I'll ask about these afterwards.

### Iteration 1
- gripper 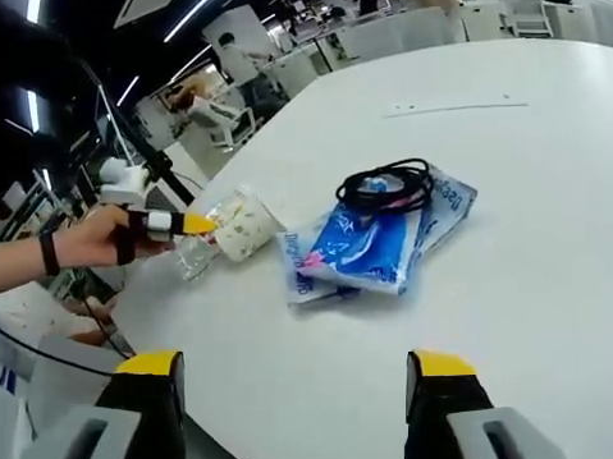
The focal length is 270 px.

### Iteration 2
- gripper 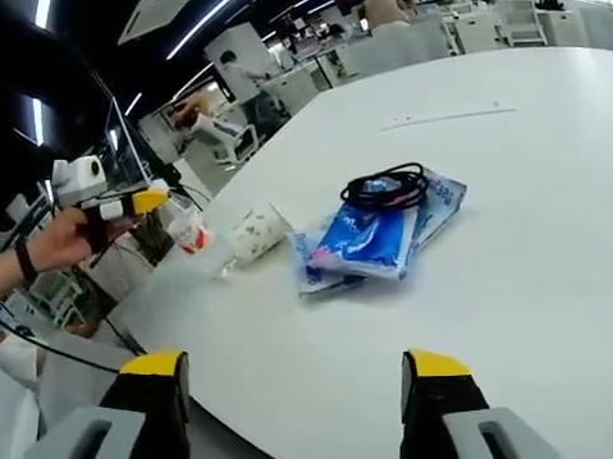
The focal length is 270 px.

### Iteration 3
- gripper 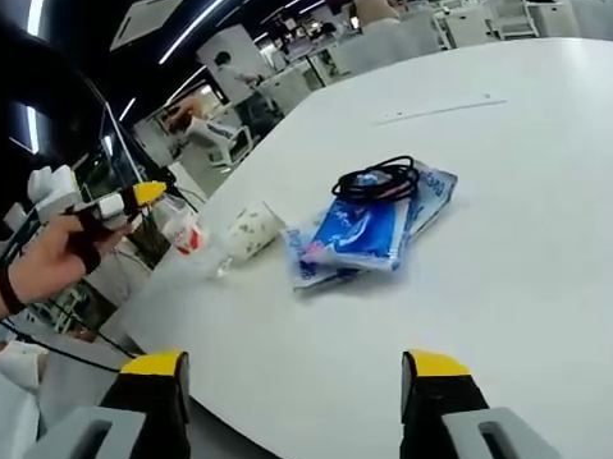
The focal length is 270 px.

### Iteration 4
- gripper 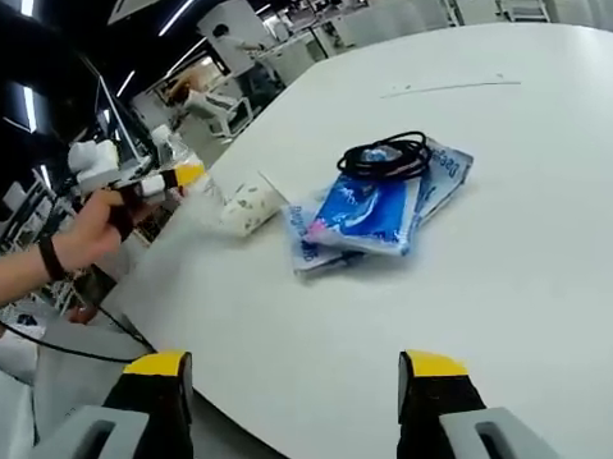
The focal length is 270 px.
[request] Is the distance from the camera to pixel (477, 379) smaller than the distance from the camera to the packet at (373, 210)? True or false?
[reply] True
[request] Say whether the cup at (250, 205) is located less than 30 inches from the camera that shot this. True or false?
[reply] True
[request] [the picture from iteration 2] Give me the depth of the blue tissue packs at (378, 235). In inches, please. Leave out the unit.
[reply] 10.9
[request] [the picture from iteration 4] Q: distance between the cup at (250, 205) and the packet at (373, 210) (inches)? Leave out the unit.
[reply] 6.4
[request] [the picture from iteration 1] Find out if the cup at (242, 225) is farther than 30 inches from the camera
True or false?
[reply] False
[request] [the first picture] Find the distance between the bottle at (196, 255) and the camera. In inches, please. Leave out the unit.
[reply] 16.8
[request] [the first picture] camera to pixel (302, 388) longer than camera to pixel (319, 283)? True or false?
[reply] False
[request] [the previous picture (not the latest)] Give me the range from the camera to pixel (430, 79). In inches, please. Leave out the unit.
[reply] 23.0
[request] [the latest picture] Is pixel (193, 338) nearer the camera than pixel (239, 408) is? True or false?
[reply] False
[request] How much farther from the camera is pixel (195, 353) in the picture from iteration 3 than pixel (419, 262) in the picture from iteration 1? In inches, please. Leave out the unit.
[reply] 2.4
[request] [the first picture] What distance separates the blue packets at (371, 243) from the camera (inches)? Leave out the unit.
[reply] 9.6
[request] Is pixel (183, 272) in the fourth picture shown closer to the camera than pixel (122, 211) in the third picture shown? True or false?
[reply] False
